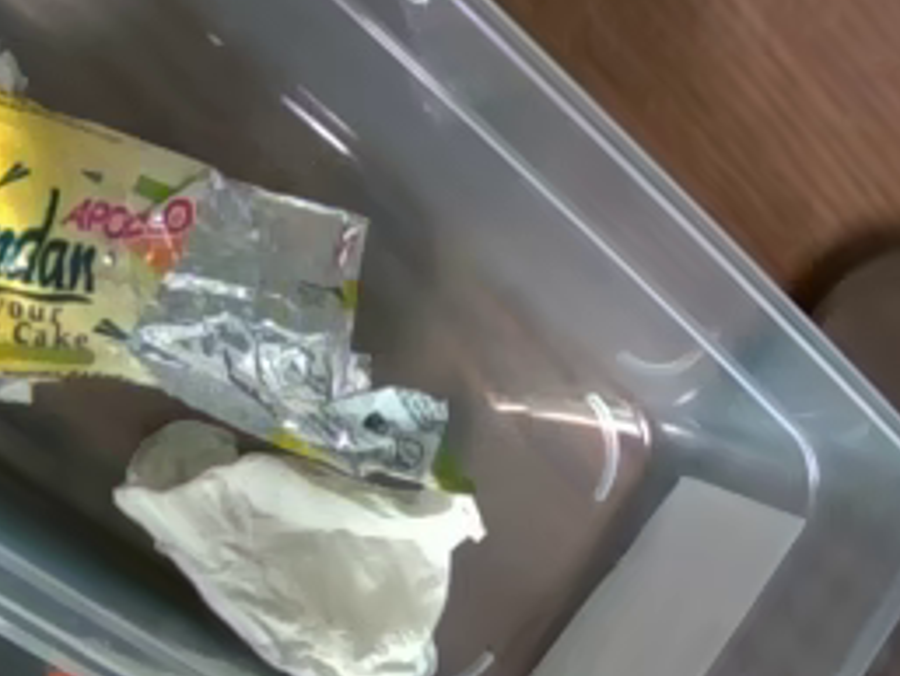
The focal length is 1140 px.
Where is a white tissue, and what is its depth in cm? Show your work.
Location: (306, 548)
Endpoints: (116, 494), (440, 618)
Apparent size = sqrt((440 - 116)^2 + (618 - 494)^2) = 347 px
True size ≈ 8.2 cm
Distance = focal length * true size / apparent size = 1140 * 8.2 / 347 = 26.9 cm
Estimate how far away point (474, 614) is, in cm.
32.5
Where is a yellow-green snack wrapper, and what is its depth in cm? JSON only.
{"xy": [8, 218], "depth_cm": 22.3}
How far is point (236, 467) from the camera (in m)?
0.253
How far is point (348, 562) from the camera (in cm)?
26.6
